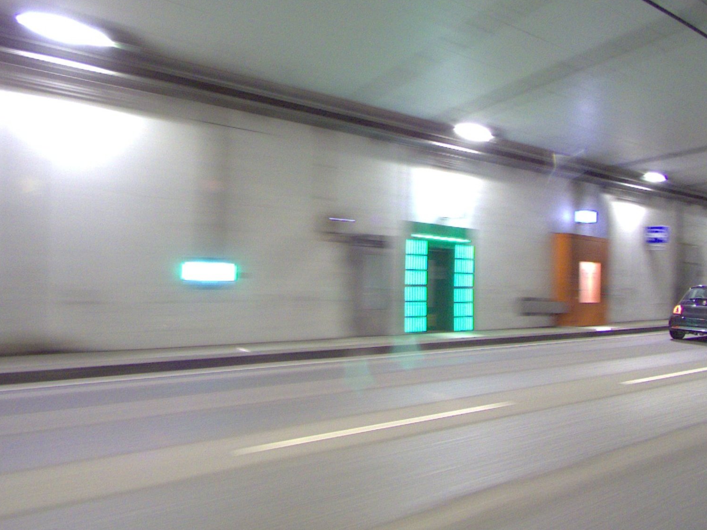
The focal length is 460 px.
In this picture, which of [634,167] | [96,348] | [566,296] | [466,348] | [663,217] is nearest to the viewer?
[96,348]

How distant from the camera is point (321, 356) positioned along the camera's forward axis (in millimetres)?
8258

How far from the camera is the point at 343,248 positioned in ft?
33.3

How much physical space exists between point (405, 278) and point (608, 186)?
934cm

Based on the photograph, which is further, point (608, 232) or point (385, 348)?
point (608, 232)

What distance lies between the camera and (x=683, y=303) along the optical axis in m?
11.9

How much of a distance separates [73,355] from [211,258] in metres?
2.74

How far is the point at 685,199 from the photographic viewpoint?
19.0m

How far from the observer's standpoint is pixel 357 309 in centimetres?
1023

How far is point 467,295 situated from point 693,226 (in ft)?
43.5

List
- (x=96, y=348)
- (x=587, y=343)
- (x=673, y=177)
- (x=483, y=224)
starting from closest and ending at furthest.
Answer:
(x=96, y=348), (x=587, y=343), (x=483, y=224), (x=673, y=177)

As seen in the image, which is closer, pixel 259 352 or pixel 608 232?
pixel 259 352

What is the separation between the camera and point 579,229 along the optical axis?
1524cm

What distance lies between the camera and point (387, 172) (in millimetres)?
10906

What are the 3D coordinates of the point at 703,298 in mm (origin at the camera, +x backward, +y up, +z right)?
(-11789, -795, 8465)

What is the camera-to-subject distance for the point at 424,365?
7.81 meters

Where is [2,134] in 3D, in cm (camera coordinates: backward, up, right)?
(-674, 191, -534)

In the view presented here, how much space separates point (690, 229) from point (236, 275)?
19178 millimetres

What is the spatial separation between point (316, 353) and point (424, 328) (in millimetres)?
4553

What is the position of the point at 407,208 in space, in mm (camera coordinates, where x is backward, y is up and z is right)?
(-11230, 1306, 1290)

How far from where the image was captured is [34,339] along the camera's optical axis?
6865 millimetres

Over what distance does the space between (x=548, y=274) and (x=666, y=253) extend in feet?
24.5

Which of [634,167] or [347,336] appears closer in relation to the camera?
[347,336]
